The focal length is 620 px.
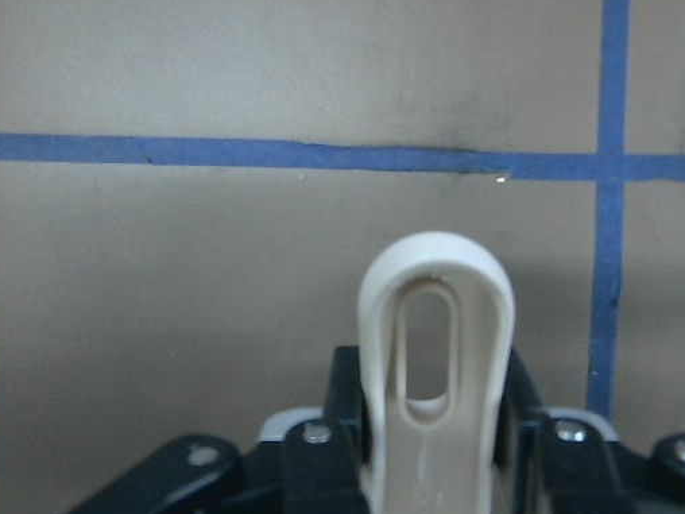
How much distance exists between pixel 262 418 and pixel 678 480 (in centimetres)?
16.9

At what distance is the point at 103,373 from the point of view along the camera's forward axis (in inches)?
9.62

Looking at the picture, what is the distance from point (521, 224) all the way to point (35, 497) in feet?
0.70

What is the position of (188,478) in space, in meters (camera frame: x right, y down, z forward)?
(-0.024, 0.034, 0.099)

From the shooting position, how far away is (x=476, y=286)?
0.13 m

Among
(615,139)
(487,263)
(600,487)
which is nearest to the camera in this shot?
(600,487)

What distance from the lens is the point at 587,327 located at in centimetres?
23.2

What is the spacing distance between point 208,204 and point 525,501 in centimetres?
16.1

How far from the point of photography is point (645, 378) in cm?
23.2

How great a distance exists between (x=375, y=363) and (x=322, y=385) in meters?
0.11

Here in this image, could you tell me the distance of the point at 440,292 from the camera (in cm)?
13.7

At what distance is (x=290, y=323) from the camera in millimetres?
239

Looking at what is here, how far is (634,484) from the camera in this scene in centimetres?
10.5

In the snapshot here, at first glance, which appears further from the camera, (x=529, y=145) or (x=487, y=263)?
(x=529, y=145)

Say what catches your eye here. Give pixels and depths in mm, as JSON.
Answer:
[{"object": "dustpan handle", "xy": [436, 377], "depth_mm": 237}]

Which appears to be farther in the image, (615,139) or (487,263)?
(615,139)

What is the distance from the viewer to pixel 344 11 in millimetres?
229

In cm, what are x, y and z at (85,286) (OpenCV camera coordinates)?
(-9.7, 1.1, 24.3)
